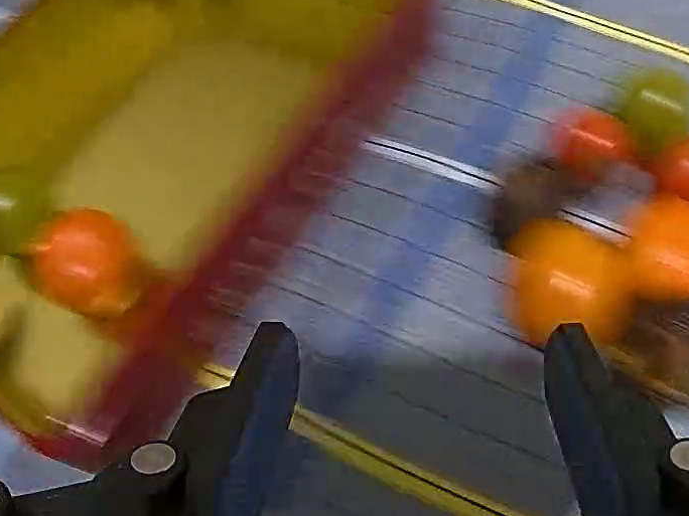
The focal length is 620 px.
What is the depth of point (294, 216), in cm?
20.5
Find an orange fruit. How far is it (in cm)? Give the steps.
Pixel: (571, 275)
Edge pixels: (511, 282), (629, 282)
Size in pixels = 629 - 511 = 118 px
Actual size ≈ 3.6 cm
Distance from the camera = focal length · actual size / size in pixels = 620 · 3.6 / 118 = 18.9 cm
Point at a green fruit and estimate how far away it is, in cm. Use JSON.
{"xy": [655, 102], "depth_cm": 21.5}
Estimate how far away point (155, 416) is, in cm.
16.7
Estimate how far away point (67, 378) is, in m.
0.191
